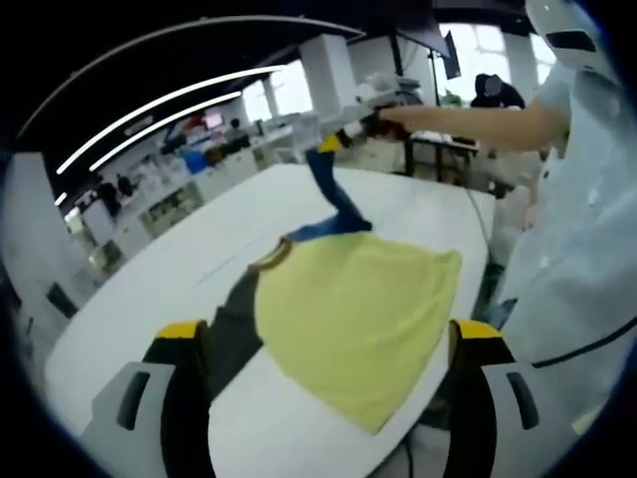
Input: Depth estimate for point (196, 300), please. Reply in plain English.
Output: That's 44.1 cm.
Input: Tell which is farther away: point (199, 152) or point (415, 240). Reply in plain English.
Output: That would be point (199, 152).
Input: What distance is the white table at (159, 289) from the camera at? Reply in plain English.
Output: 49.8 cm from the camera.
